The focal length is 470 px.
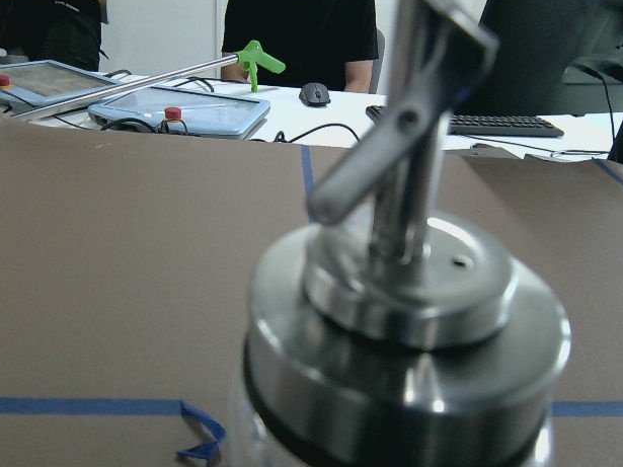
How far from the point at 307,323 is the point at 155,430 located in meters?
0.152

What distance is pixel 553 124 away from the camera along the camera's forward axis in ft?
3.726

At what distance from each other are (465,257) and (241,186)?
1.201ft

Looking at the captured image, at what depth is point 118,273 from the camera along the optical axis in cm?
33.8

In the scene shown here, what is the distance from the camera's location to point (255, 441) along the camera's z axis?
137mm

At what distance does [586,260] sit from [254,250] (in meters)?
0.294

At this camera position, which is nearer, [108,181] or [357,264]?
[357,264]

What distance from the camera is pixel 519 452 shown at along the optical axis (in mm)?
122

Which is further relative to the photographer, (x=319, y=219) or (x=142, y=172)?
(x=142, y=172)

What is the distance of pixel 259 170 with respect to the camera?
1.693ft

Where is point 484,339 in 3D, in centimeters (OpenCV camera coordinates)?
(4.5, 2.7, 12.1)

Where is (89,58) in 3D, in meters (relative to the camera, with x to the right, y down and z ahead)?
(-0.640, -0.506, 1.342)

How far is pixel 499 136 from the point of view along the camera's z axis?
1022 mm

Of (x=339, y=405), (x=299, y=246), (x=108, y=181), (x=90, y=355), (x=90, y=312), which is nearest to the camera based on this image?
(x=339, y=405)

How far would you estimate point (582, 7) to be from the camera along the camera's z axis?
622 millimetres

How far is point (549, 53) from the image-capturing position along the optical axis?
0.648 m

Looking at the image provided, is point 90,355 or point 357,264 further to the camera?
point 90,355

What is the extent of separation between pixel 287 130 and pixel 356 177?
84.7 centimetres

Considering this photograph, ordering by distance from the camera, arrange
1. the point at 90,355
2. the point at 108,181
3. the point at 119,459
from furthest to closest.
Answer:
the point at 108,181 → the point at 90,355 → the point at 119,459

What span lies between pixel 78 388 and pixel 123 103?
74.8cm

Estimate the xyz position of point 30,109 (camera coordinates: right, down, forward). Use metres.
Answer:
(-0.481, -0.212, 0.798)

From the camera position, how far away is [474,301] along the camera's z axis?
118mm

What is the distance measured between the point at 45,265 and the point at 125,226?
72mm
